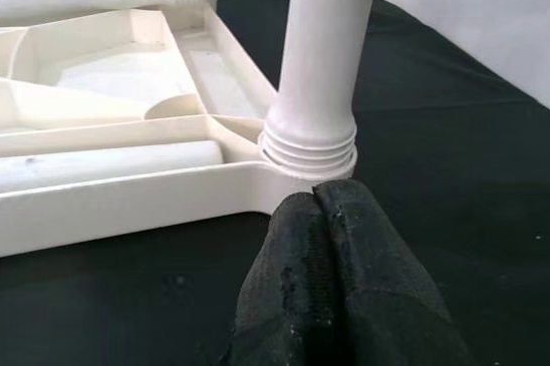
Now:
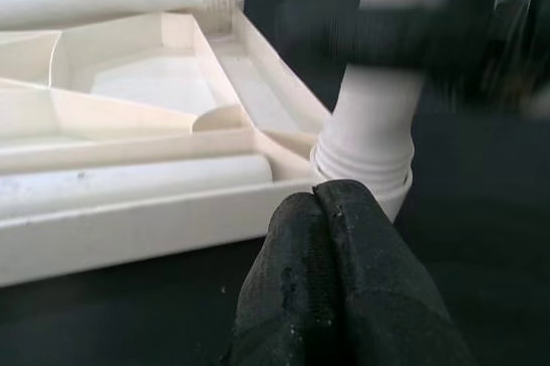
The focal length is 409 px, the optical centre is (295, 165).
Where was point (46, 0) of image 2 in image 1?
out of view
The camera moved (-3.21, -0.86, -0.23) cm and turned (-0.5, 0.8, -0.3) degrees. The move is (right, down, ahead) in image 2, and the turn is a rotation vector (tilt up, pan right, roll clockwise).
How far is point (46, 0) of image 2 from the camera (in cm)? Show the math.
In image 1: out of view, so can't triangulate
Estimated depth ≈ 32.0 cm
